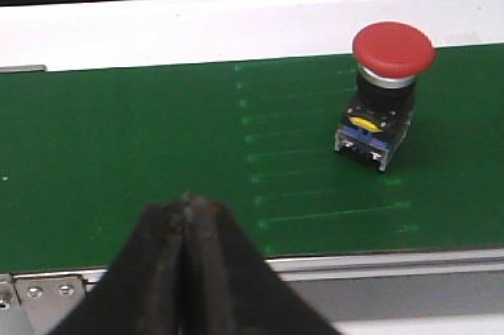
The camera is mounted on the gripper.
Operator: Jaw opening for the round red button cap seen at 391,48?
Robot: 1.5 in
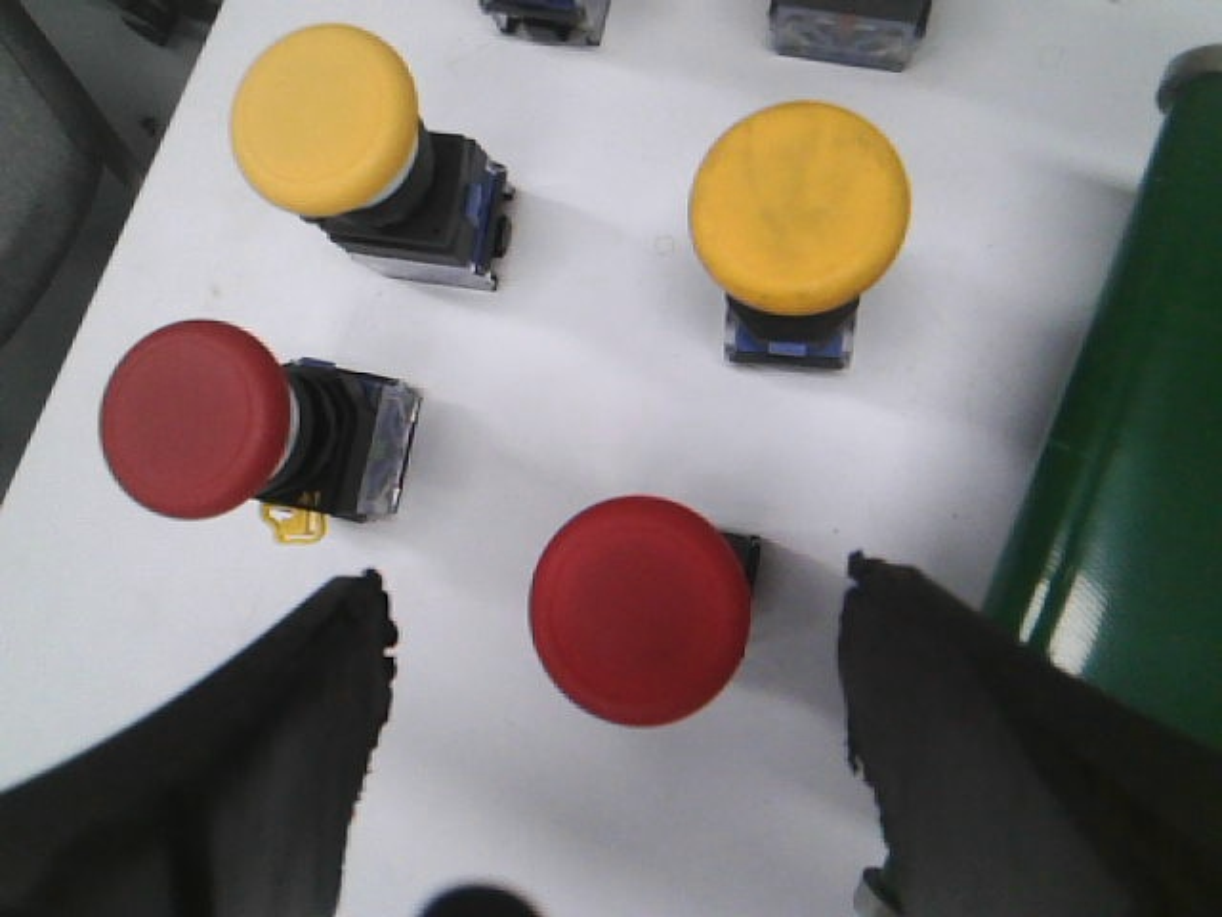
Operator: Jaw opening for the yellow button seen at 799,191?
Robot: 1.5 in
